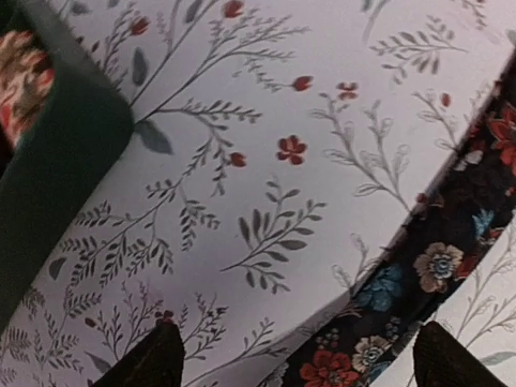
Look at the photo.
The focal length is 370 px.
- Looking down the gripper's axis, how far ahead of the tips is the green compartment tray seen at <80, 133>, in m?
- Still 0.097 metres.
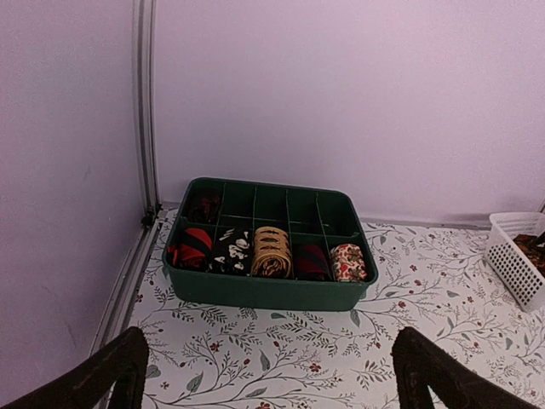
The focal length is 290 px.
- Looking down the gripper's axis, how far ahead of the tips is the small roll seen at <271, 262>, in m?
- Still 0.271 metres.
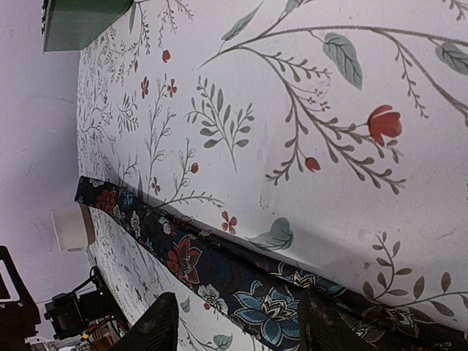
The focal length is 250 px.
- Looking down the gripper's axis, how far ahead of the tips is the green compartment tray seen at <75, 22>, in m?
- Still 0.191 metres.
